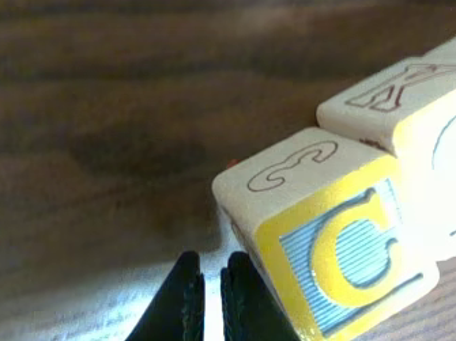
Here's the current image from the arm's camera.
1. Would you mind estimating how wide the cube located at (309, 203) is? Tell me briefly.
Looks like 0.028 m.
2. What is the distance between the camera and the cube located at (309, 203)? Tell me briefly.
0.076 m from the camera.
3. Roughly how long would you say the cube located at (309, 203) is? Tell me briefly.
close to 0.039 m
